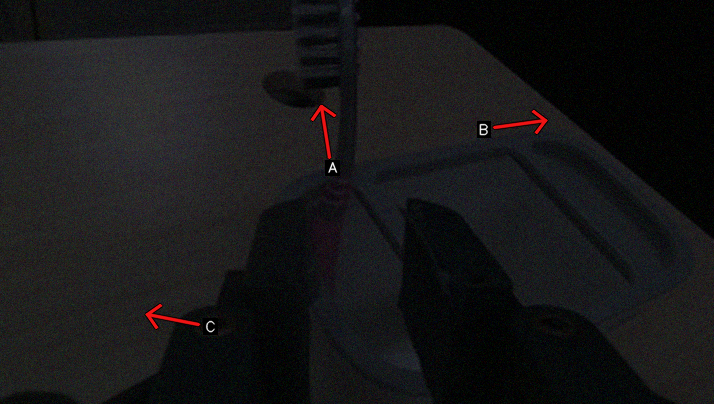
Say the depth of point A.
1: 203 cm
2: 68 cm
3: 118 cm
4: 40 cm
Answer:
4
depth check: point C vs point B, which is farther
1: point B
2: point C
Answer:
1
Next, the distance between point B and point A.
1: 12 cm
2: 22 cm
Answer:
2
